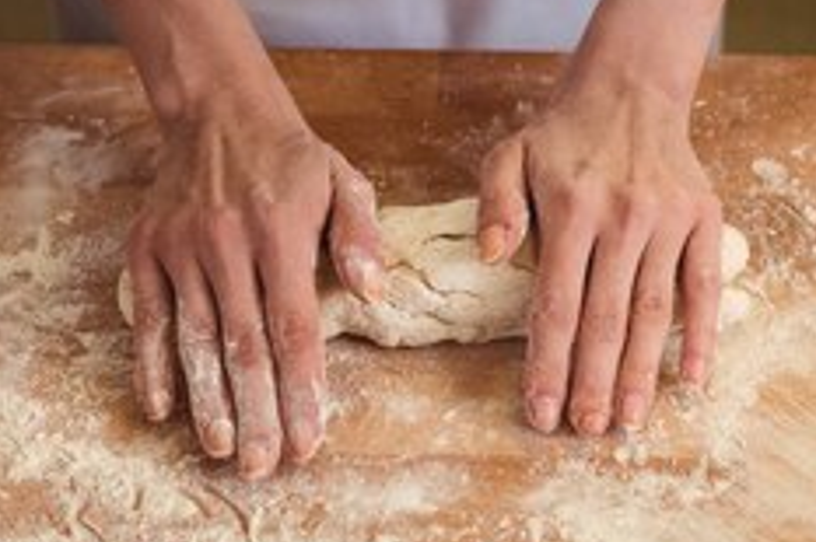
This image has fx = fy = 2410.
longest side of the kneading dough seen at [457, 281]	10.9 in
camera depth of the kneading dough seen at [457, 281]	41.9 in
the kneading dough seen at [457, 281] grasp width	2.3 in
